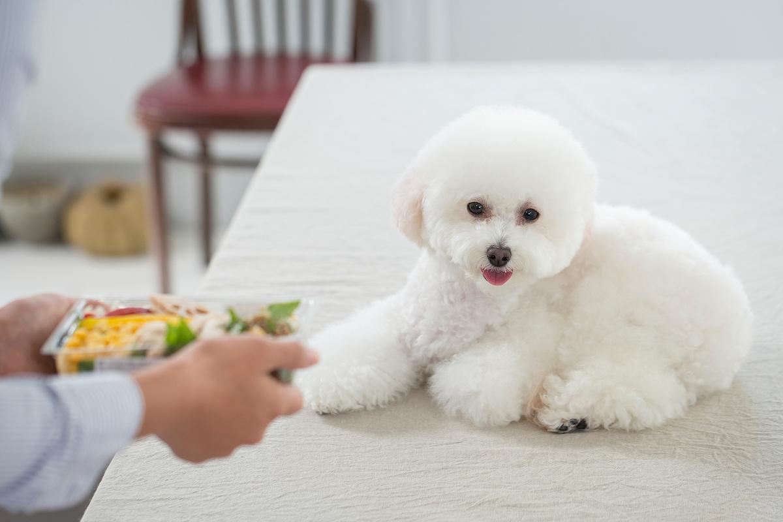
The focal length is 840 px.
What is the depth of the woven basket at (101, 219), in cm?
318.6
